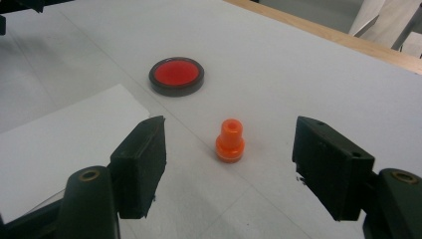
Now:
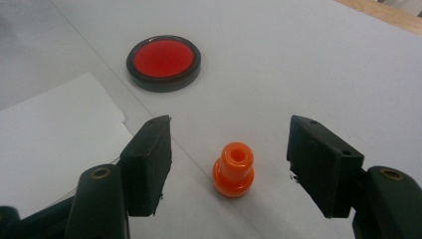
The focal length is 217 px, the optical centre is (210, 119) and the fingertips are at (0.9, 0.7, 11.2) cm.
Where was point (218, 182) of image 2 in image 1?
[219, 150]
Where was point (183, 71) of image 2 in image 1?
[191, 81]
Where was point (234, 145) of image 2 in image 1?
[230, 120]
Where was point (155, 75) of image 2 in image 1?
[171, 83]
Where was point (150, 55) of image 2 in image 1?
[167, 70]
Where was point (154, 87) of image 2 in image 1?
[170, 92]
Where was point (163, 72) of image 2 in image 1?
[177, 82]
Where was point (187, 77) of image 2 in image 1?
[194, 85]
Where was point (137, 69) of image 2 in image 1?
[157, 79]
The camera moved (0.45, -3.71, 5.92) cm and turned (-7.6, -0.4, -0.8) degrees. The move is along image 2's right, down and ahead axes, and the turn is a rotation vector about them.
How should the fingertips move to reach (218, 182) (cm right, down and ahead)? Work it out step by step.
Same point in image 1: (219, 150)
Lens distortion: small
Without the rotation = (219, 150) rotated by (7.6, 0.4, 0.8) degrees = (220, 121)
Shift in y = 121 − 182 = -61 px
Pixels from centre = 121 − 119 = 2 px
Depth = (focal length × move down − pixels from centre × move ahead) / shift = (217 × (-3.71) − 2 × 5.92) / (-61) = (-805.07 − 11.84) / (-61) = -816.91 / (-61) = 13.4 cm
Right of the camera = (x − centre x) × depth / focal length = (218 − 210) × 13.4 / 217 = 0.5 cm
Down from the camera = (y − centre y) × depth / focal length = (182 − 119) × 13.4 / 217 = 3.9 cm
From the fingertips = (right, down, depth) − fingertips = (0.5, 3.9, 13.4) − (0.9, 0.7, 11.2) = (-0.4, 3.2, 2.2) cm
Between the fingers? no
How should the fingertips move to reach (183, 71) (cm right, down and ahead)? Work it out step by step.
Same point in image 1: (191, 81)
Lens distortion: small
Without the rotation = (191, 81) rotated by (7.6, 0.4, 0.8) degrees = (193, 50)
Shift in y = 50 − 71 = -21 px
Pixels from centre = 50 − 119 = -69 px
Depth = (focal length × move down − pixels from centre × move ahead) / shift = (217 × (-3.71) − (-69) × 5.92) / (-21) = (-805.07 − (-408.48)) / (-21) = -396.59 / (-21) = 18.9 cm
Right of the camera = (x − centre x) × depth / focal length = (183 − 210) × 18.9 / 217 = -2.4 cm
Down from the camera = (y − centre y) × depth / focal length = (71 − 119) × 18.9 / 217 = -4.2 cm
From the fingertips = (right, down, depth) − fingertips = (-2.4, -4.2, 18.9) − (0.9, 0.7, 11.2) = (-3.3, -4.9, 7.7) cm
Between the fingers? no
